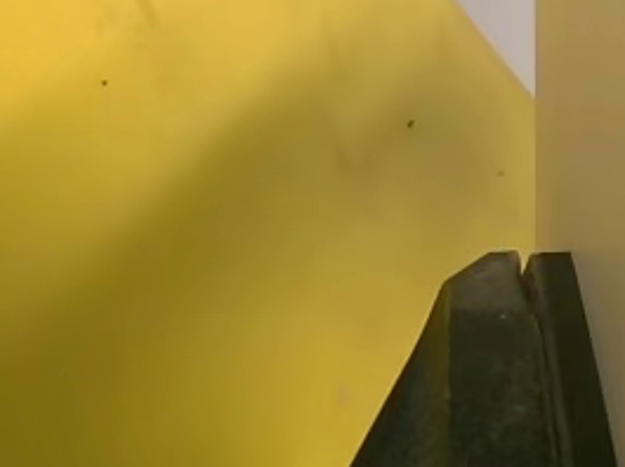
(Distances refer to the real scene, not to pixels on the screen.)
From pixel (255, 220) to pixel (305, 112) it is 4.8 centimetres.
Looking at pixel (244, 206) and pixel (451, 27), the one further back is pixel (451, 27).
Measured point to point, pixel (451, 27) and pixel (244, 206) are 19.2 centimetres apart.
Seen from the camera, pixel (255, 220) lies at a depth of 20.9 centimetres.
